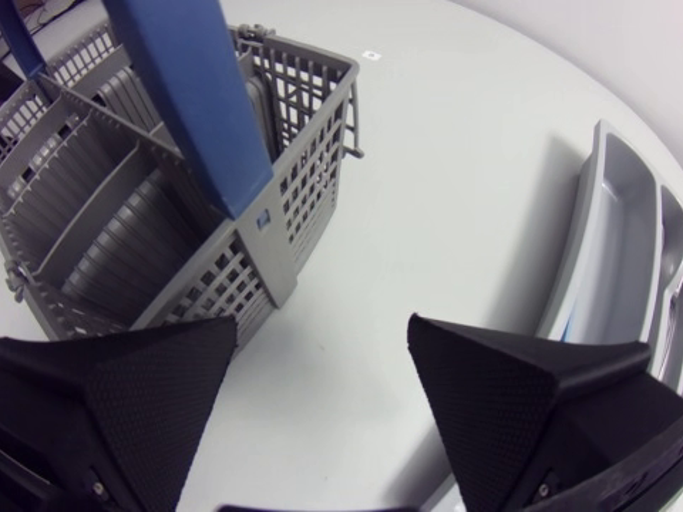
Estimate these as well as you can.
Prompt: If I drew a straight line from pixel (350, 188) to pixel (501, 155), how long would it be?
A: 14.4 cm B: 24.6 cm C: 8.5 cm D: 5.0 cm
Response: A

Prompt: depth from camera for pixel (458, 224)
A: 22.5 cm B: 7.2 cm C: 12.7 cm D: 39.9 cm
Response: A

Prompt: Nearer to camera: pixel (501, 155), or pixel (503, 252)?
A: pixel (503, 252) B: pixel (501, 155)
Response: A

